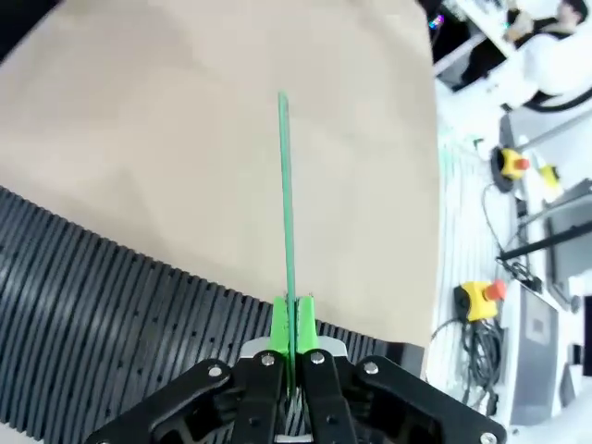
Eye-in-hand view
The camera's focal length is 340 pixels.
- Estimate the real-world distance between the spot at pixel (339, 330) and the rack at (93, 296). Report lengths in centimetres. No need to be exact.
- 22 centimetres
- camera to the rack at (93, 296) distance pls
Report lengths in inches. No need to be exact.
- 9 inches
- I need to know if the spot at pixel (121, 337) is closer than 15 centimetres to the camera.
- No
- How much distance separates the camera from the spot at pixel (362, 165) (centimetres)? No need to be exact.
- 42 centimetres
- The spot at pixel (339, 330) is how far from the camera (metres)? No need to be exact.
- 0.30 metres
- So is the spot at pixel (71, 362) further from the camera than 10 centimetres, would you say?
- Yes
